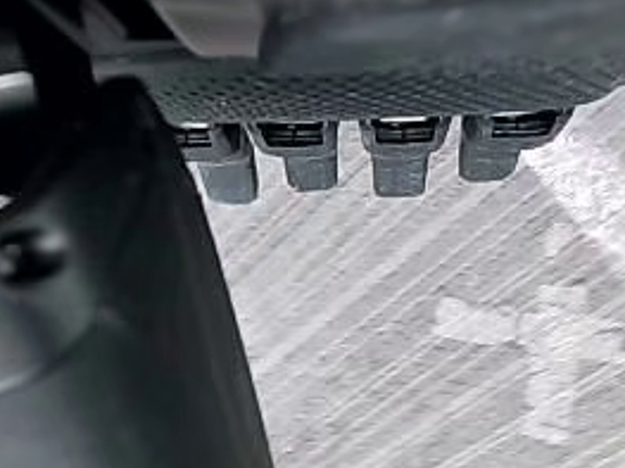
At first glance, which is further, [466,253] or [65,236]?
[466,253]

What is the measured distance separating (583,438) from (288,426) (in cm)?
29.5

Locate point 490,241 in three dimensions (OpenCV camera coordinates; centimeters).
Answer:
(15.4, 0.7, 62.1)

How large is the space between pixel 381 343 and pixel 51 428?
64.1 cm

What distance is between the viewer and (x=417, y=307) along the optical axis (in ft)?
2.162

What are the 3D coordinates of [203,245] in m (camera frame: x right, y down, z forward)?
(-0.011, 0.001, 0.070)

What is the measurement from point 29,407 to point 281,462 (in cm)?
74.2

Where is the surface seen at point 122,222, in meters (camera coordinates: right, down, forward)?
(-0.014, -0.001, 0.056)

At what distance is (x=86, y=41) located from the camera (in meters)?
0.068

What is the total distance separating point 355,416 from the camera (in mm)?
708

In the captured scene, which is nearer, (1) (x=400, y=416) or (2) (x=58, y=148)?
(2) (x=58, y=148)

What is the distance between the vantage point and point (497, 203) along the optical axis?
0.613 meters

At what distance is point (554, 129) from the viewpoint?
0.110 meters

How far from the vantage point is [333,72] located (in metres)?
0.075

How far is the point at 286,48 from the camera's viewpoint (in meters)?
0.067

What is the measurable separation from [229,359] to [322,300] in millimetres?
623

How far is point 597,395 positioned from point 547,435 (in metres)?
0.060

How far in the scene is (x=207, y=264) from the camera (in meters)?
0.069

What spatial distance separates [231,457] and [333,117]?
49mm

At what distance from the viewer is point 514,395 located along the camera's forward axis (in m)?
0.641

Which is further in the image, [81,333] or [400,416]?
[400,416]
